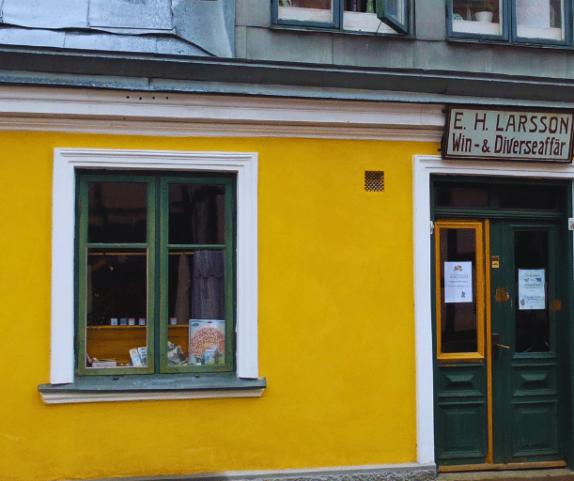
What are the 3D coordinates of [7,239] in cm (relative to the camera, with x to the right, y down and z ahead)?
(-215, -2, 663)

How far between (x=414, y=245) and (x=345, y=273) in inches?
26.5

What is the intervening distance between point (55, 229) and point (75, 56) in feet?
4.41

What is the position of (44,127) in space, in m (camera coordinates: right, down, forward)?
(-1.89, -0.89, 6.66)

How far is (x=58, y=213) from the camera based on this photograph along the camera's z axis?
669cm

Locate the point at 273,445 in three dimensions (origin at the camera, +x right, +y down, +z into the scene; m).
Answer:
(-0.10, 1.68, 7.00)

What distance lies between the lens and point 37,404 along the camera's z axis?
666cm

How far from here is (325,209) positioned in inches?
281

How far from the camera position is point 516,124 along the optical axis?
728 centimetres

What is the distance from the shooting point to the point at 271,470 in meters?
6.99

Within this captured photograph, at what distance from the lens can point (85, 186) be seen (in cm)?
686

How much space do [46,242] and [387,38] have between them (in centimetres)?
335

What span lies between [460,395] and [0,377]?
154 inches

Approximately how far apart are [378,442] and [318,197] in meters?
2.14

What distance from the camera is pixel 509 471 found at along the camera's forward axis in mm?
7682

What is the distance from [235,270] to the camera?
707 centimetres

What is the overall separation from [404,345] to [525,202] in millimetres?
1839

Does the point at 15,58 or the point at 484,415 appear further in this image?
the point at 484,415

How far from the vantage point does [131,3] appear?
289 inches
